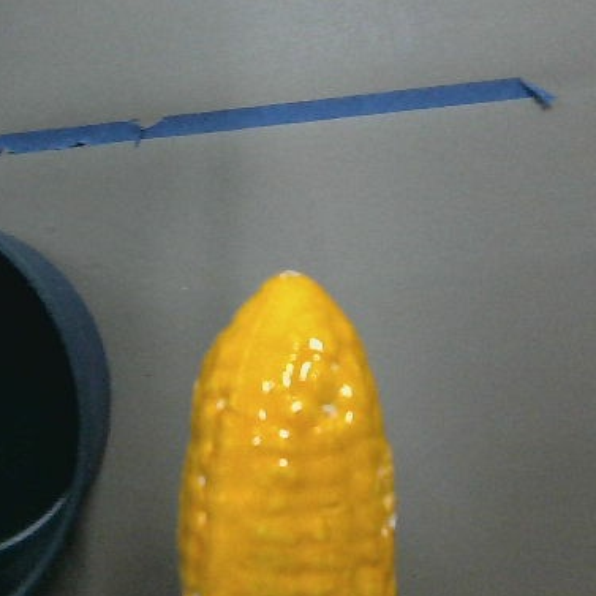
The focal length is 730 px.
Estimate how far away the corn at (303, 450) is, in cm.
18.2
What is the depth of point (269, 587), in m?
0.166
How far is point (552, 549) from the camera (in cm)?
33.7
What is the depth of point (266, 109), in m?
0.350
